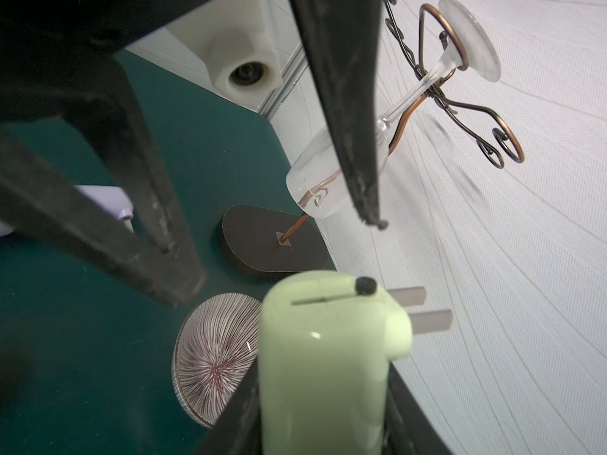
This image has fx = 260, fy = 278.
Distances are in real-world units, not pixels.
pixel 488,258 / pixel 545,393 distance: 6.4 inches
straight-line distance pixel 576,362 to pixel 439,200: 10.2 inches
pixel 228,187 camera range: 16.8 inches
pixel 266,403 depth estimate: 2.9 inches
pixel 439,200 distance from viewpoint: 16.7 inches
